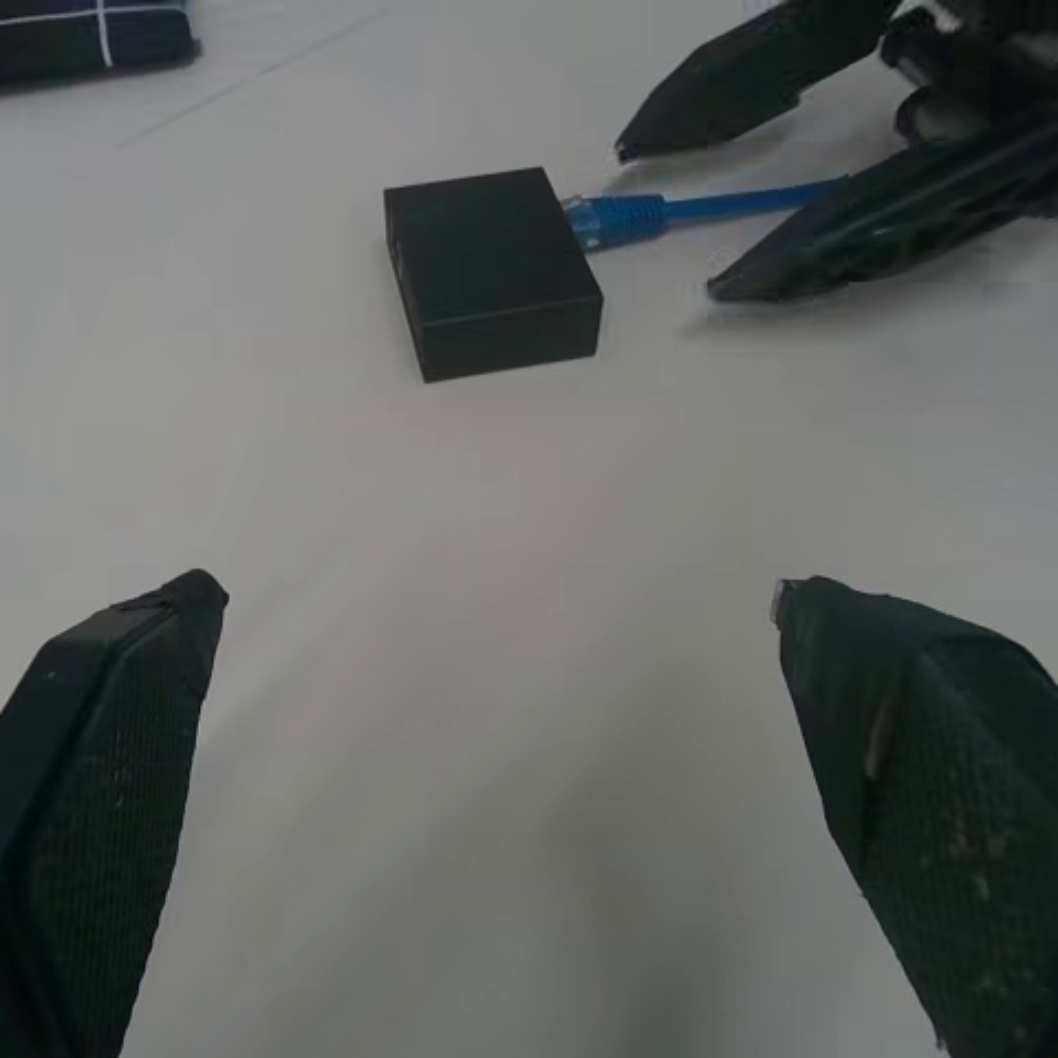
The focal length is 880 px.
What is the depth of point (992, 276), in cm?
22.0
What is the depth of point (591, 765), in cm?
15.1
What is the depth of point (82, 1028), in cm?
6.4
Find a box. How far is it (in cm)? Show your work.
Location: (490, 274)
Endpoints: (398, 287), (585, 257)
Size in pixels = √((585 - 398)² + (287 - 257)²) = 189 px
Actual size ≈ 4.5 cm
Distance = focal length × actual size / size in pixels = 880 × 4.5 / 189 = 21.0 cm
